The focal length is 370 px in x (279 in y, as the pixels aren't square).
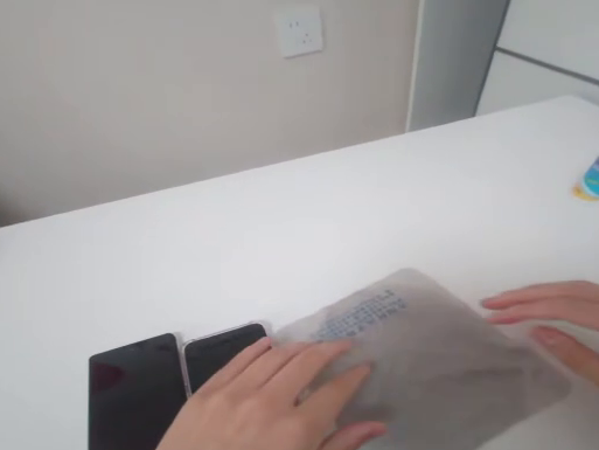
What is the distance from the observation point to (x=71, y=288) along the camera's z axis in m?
0.421

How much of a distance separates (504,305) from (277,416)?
171 millimetres

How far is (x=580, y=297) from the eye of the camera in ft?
0.710

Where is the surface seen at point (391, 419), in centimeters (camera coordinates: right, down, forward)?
(6.2, 17.4, 23.8)

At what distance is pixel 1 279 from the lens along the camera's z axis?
429 millimetres

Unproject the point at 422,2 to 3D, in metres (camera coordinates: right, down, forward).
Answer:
(0.229, -0.540, 0.708)

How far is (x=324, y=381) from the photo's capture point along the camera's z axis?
20.4 cm

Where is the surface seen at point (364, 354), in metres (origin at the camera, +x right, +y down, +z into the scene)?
(0.050, 0.131, 0.272)

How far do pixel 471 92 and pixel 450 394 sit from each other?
0.762 m

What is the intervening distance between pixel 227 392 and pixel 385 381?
0.404ft

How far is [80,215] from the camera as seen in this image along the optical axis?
44.2 centimetres

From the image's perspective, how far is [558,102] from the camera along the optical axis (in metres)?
0.492

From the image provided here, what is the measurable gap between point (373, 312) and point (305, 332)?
6.1 centimetres

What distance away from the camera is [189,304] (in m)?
0.391

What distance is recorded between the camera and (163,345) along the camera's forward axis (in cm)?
29.8

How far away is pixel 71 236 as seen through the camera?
43.8cm
